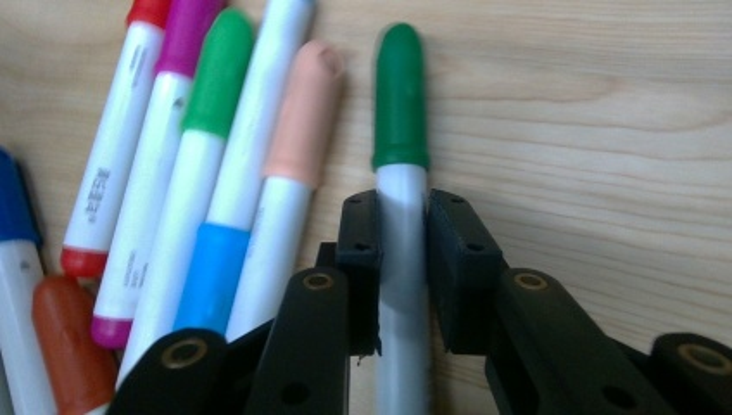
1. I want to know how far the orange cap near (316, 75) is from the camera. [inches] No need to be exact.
5 in.
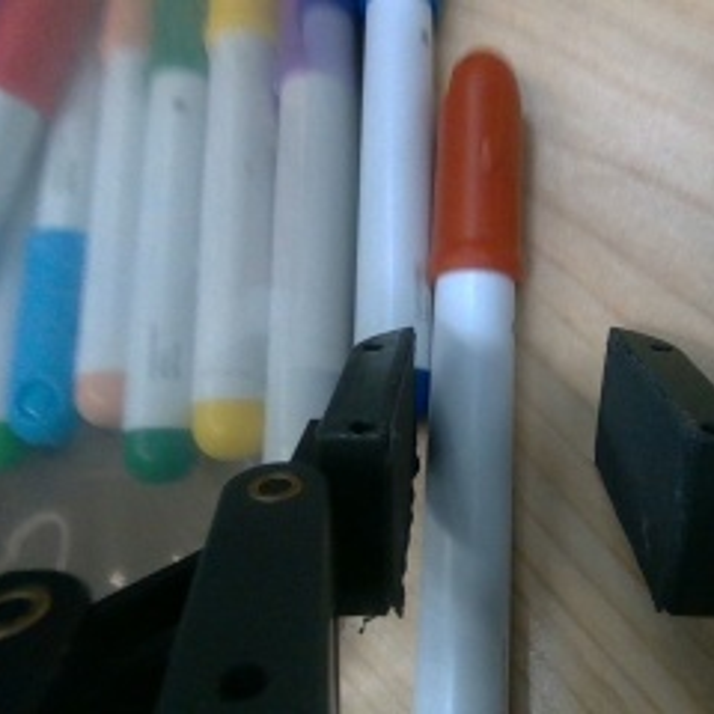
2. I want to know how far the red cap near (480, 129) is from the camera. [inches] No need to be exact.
5 in.
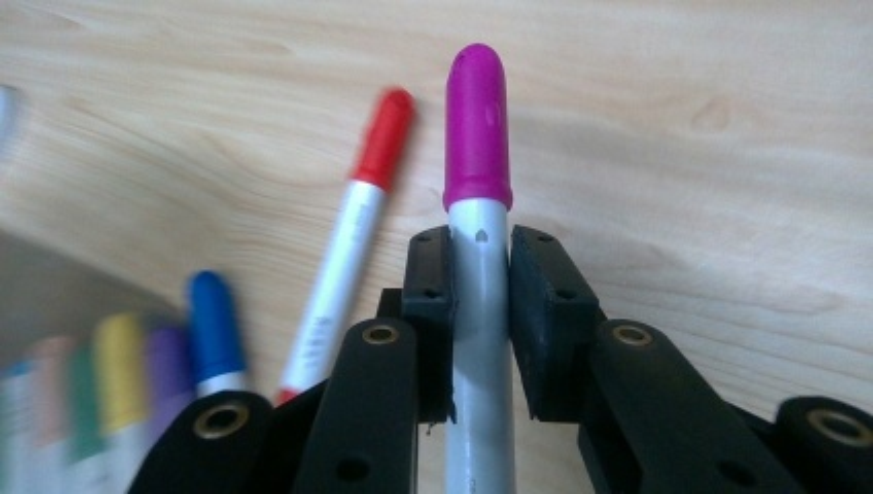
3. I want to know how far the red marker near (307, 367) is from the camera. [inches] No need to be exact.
6 in.
